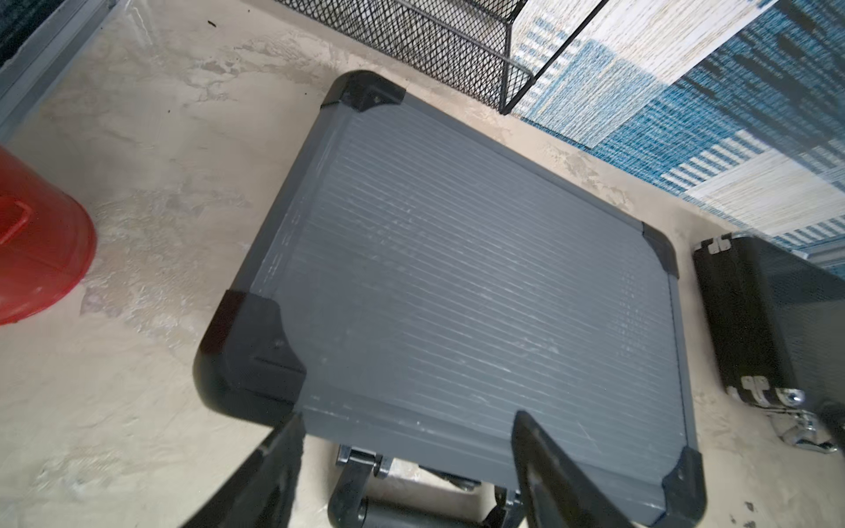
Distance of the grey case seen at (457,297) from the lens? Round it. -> I'd say 17 cm.
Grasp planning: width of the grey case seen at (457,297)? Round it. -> I'd say 21 cm.
